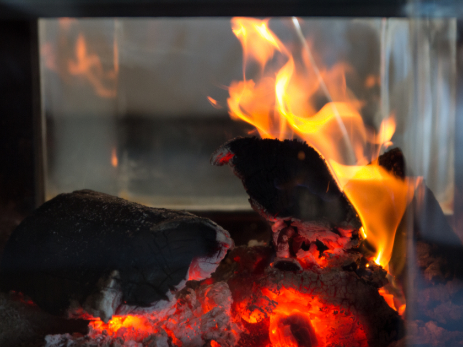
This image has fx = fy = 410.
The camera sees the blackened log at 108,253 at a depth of 35.3 cm.
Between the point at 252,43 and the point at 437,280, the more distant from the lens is the point at 252,43.
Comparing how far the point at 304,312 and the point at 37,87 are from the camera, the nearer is the point at 304,312.
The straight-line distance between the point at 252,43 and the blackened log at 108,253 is 29.7 cm.
